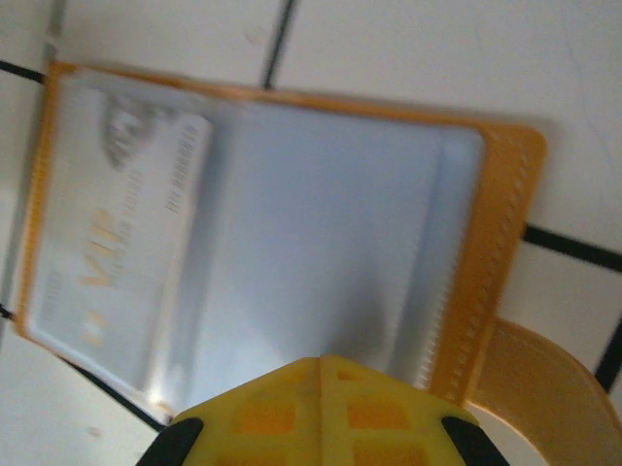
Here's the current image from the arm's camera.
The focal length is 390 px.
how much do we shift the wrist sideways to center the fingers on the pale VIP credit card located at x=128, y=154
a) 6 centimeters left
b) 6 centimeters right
a) 6 centimeters left
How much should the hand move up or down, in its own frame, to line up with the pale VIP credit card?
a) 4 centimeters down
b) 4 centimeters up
b) 4 centimeters up
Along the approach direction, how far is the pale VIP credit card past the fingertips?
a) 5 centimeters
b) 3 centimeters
a) 5 centimeters
